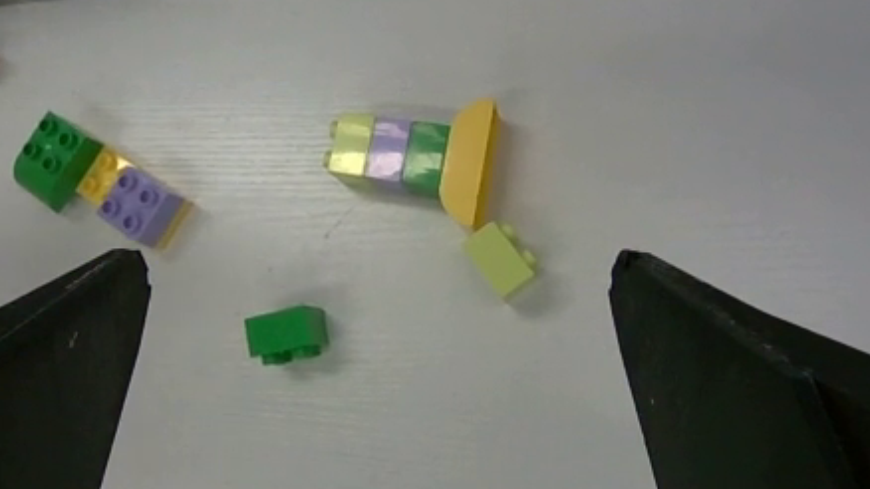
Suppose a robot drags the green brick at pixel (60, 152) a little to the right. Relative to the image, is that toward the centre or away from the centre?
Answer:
toward the centre
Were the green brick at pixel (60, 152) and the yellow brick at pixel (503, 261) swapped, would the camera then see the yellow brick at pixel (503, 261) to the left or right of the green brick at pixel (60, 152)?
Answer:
left
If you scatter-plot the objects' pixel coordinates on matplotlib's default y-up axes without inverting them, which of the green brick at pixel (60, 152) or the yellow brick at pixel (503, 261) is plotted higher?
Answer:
the yellow brick
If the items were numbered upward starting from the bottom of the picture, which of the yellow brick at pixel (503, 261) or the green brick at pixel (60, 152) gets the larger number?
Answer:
the green brick
